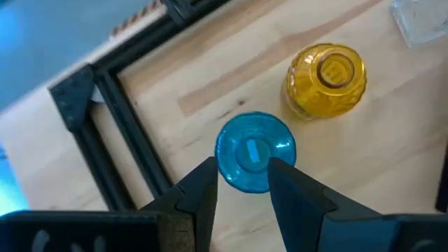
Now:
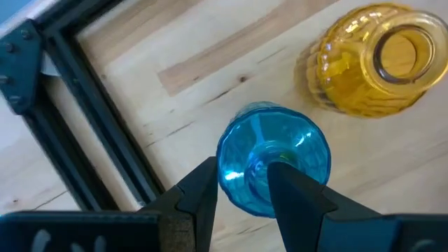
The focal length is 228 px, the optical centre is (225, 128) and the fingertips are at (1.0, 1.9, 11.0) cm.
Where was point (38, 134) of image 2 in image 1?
[82, 147]
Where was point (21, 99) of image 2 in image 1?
[74, 120]
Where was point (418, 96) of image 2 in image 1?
[360, 94]
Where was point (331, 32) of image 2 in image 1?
[294, 62]
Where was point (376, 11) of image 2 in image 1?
[317, 48]
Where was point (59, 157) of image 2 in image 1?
[97, 165]
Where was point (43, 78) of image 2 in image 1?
[91, 104]
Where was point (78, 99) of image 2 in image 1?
[116, 119]
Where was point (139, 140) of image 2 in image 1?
[160, 152]
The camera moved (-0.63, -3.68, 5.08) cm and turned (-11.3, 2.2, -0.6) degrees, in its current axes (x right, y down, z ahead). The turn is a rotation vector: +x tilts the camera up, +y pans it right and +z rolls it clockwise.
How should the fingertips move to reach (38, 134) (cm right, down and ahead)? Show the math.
Match in image 1: (82, 147)
Lens distortion: small
Corrected for the turn = (82, 147) rotated by (11.3, -2.2, 0.6) degrees = (69, 100)
Shift in y = 100 - 134 = -34 px
Pixels from centre = 100 - 128 = -28 px
Depth = (focal length * move down - pixels from centre * move ahead) / shift = (228 * (-3.68) - (-28) * 5.08) / (-34) = (-839.04 - (-142.24)) / (-34) = -696.8 / (-34) = 20.5 cm
Right of the camera ~ -17.1 cm
Down from the camera ~ 0.5 cm
From the fingertips = (right, down, depth) - fingertips = (-17.1, 0.5, 20.5) - (1.0, 1.9, 11.0) = (-18.1, -1.4, 9.5) cm
Between the fingers? no
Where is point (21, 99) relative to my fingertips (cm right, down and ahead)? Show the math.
Match in image 1: (74, 120)
Lens distortion: small
Corrected for the turn = (74, 120) rotated by (11.3, -2.2, 0.6) degrees = (57, 71)
Shift in x = 57 - 21 = 36 px
Pixels from centre = 57 - 225 = -168 px
Depth = (focal length * move right - pixels from centre * move ahead) / shift = (228 * (-0.63) - (-168) * 5.08) / 36 = (-143.64 - (-853.44)) / 36 = 709.8 / 36 = 19.7 cm
Right of the camera ~ -17.9 cm
Down from the camera ~ -2.5 cm
From the fingertips = (right, down, depth) - fingertips = (-17.9, -2.5, 19.7) - (1.0, 1.9, 11.0) = (-18.9, -4.4, 8.7) cm
Between the fingers? no
